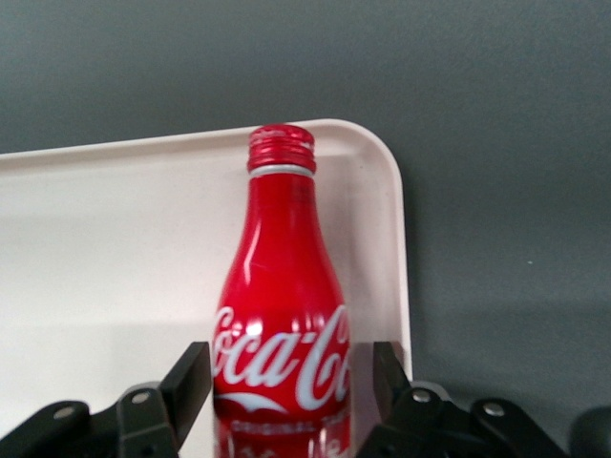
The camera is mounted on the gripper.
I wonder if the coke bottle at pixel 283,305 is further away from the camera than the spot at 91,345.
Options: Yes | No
No
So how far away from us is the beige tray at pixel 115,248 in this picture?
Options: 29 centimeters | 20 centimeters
20 centimeters
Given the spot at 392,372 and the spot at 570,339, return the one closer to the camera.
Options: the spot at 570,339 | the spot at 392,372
the spot at 392,372
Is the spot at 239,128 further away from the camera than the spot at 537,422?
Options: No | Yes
Yes
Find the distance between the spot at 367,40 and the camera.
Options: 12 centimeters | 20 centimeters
20 centimeters
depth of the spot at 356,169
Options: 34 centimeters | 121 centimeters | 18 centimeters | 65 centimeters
18 centimeters
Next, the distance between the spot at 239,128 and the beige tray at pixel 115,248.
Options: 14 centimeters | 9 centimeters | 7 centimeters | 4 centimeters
9 centimeters
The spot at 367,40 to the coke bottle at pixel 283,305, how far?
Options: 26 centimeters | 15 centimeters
15 centimeters
